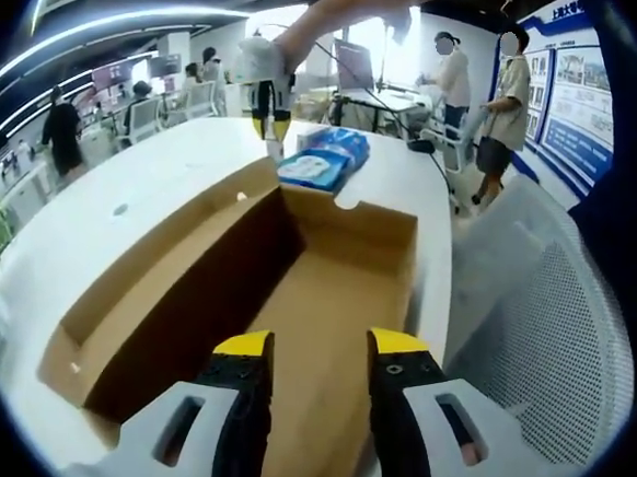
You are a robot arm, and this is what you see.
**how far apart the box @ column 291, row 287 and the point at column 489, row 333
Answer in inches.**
9.0 inches.

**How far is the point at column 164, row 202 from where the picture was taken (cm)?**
37.8 centimeters.

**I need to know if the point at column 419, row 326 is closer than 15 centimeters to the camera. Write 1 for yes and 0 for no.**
0

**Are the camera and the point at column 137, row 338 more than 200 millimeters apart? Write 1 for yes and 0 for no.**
0

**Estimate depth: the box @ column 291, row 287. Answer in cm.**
25.5 centimeters.

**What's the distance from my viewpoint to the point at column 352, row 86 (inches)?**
31.7 inches.

